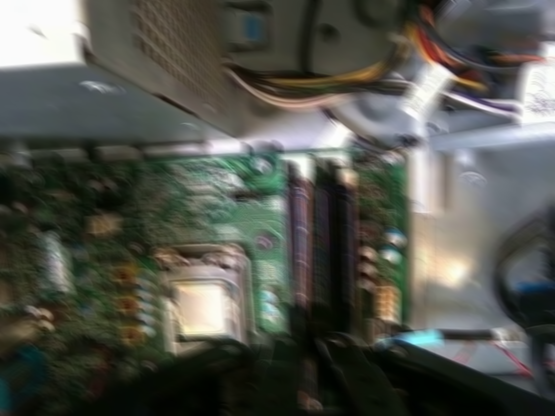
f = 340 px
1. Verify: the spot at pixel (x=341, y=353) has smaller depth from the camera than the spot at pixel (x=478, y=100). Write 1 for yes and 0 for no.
1
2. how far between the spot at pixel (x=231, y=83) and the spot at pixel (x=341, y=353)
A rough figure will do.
142mm
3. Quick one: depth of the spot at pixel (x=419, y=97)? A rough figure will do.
160mm
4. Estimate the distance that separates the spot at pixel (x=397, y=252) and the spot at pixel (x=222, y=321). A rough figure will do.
109mm
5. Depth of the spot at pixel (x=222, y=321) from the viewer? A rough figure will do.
201mm
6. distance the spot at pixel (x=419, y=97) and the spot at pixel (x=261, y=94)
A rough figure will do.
77mm
